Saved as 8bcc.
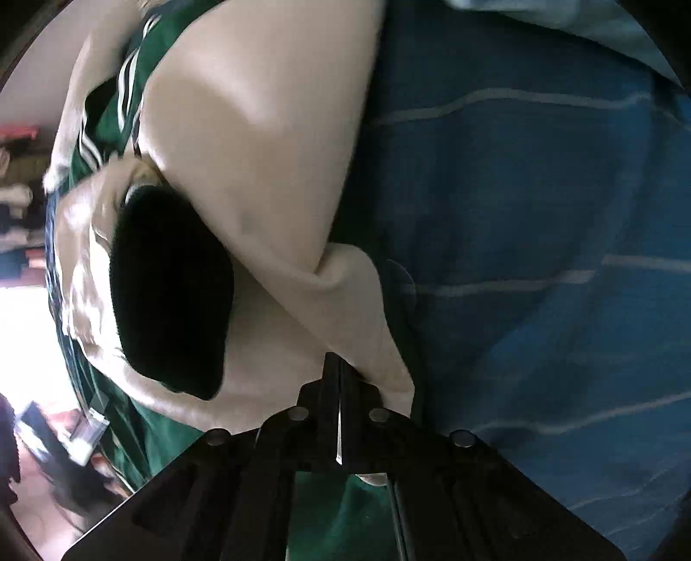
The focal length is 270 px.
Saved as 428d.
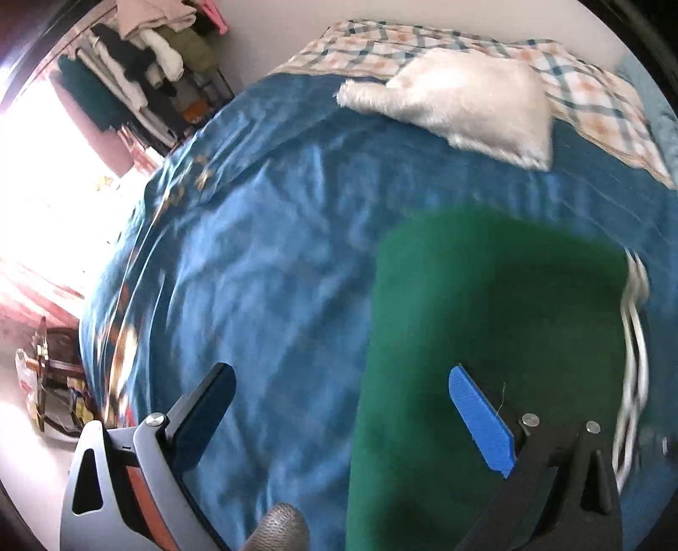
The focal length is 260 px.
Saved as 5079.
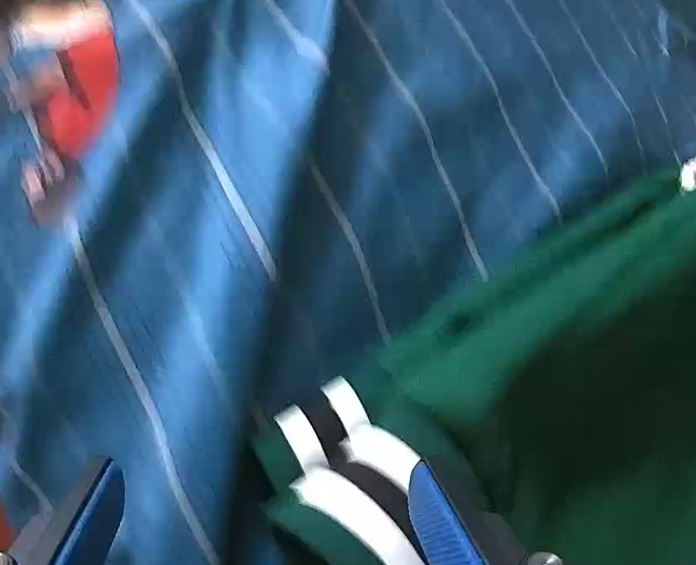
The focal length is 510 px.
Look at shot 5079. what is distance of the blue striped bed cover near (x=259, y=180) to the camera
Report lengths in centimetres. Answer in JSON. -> {"answer_cm": 19.0}
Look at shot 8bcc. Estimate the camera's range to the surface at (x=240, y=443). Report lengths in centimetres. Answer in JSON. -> {"answer_cm": 6.6}
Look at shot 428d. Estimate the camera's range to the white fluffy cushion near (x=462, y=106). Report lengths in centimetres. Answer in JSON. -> {"answer_cm": 26.8}
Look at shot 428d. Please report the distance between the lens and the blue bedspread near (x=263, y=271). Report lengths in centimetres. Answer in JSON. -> {"answer_cm": 31.2}
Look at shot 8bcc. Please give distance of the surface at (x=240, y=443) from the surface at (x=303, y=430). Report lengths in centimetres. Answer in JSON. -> {"answer_cm": 2.1}
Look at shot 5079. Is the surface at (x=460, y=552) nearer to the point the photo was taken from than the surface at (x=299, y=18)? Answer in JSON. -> {"answer": true}
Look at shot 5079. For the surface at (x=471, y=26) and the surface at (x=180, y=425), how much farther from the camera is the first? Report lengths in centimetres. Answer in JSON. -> {"answer_cm": 9.3}
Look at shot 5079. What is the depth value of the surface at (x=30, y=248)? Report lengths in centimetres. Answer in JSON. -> {"answer_cm": 16.4}
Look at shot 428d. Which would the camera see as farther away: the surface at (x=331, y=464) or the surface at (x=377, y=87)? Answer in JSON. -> {"answer": "surface at (x=377, y=87)"}
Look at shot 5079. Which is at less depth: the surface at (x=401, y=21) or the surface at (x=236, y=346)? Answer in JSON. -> {"answer": "surface at (x=236, y=346)"}
